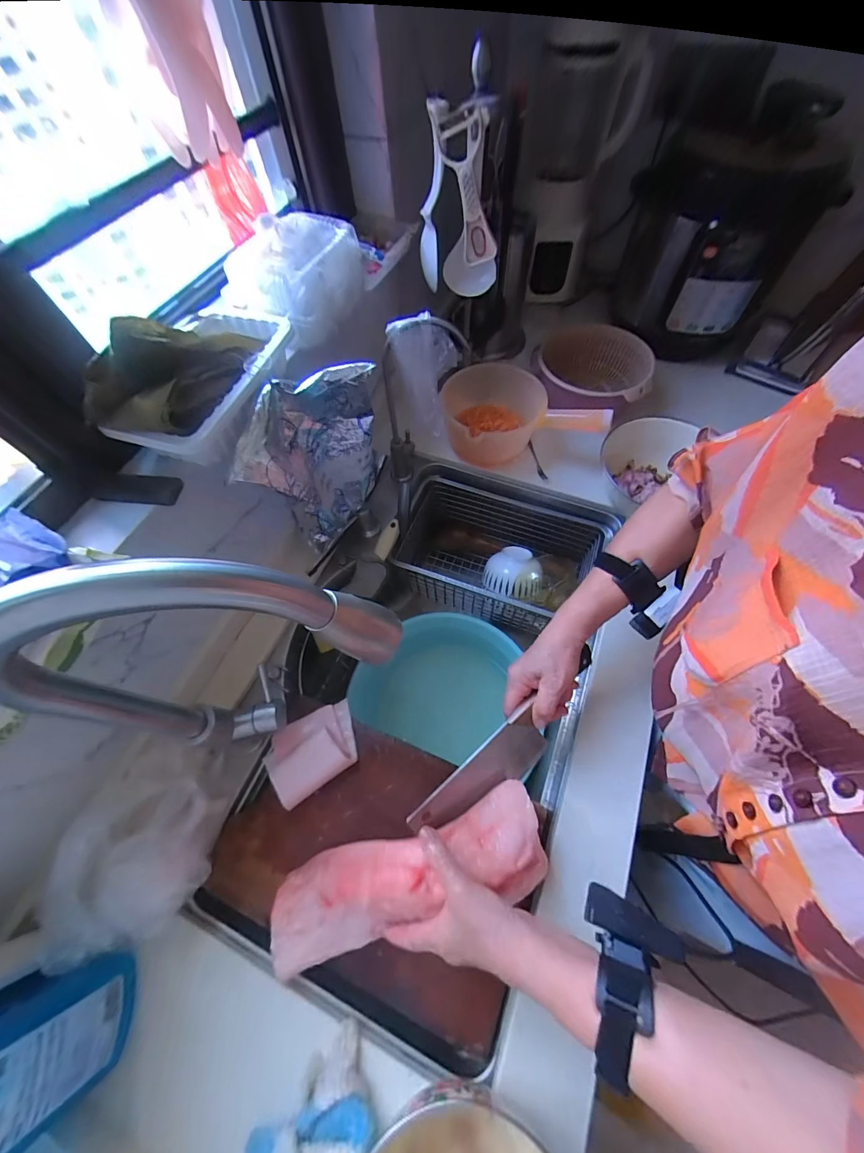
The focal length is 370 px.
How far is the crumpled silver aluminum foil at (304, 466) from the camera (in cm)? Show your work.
Edges: (321, 370), (321, 551)
Physical size ≈ 24.5 cm
Size in the image = 551 - 370 = 181 px
Depth = focal length * physical size / size in the image = 370 * 24.5 / 181 = 50.1 cm
